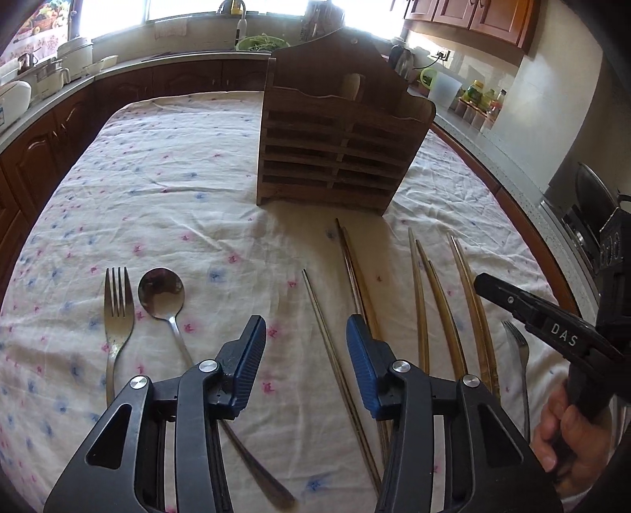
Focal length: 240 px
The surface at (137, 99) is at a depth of 80.0 cm.
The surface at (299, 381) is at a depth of 14.0 cm.
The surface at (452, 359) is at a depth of 16.6 cm.
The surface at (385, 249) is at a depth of 22.7 cm.
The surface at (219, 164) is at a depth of 26.1 cm.
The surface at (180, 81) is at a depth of 81.2 cm.
